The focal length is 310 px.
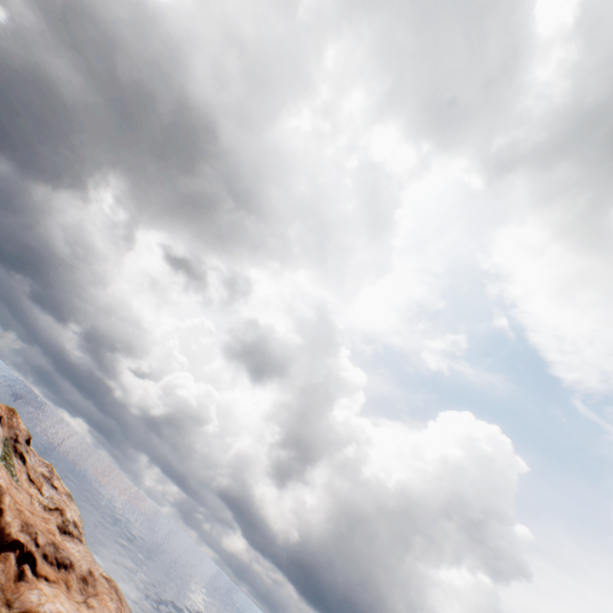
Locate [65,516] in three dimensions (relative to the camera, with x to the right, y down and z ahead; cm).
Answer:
(-3402, 2969, 4328)

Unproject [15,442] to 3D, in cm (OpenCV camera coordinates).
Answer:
(-3969, 1850, 4184)

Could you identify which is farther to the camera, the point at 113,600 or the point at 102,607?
the point at 113,600

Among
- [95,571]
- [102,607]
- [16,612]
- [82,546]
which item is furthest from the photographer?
[82,546]

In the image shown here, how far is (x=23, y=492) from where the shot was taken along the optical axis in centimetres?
3812

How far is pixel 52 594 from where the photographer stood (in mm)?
30172

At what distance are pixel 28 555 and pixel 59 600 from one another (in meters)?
5.49

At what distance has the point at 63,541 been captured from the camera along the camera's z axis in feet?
119

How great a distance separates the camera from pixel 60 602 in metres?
30.0

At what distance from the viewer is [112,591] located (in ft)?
125

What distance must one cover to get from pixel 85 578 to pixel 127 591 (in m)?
64.7

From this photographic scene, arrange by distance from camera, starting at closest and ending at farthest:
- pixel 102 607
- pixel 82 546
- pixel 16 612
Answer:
pixel 16 612, pixel 102 607, pixel 82 546

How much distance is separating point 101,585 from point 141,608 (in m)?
61.3

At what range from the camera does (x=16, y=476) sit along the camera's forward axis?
38.9m

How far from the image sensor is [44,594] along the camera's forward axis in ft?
95.9

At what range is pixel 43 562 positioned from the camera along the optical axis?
103 ft

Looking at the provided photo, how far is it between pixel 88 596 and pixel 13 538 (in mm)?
12158

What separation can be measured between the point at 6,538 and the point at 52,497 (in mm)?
17711

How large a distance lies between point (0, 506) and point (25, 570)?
668cm

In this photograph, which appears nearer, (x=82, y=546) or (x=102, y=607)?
(x=102, y=607)

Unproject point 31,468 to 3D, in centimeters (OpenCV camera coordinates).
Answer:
(-3852, 2271, 4288)

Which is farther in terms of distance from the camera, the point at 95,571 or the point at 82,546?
the point at 82,546

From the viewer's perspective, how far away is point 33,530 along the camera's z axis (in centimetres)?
3145
